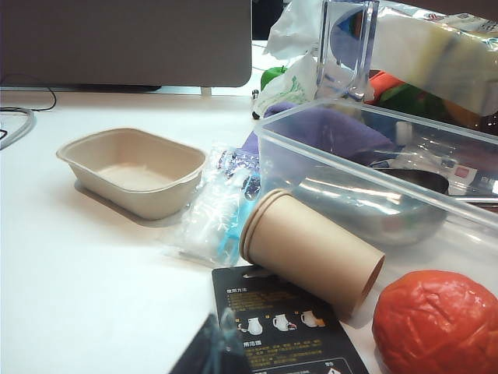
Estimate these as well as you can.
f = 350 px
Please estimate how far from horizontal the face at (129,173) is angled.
approx. 2 degrees
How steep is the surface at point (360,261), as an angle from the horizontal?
approx. 22 degrees
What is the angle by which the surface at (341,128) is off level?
approx. 85 degrees
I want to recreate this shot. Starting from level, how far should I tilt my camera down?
approx. 31 degrees
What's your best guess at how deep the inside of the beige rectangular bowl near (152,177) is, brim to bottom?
approx. 4.7 centimeters
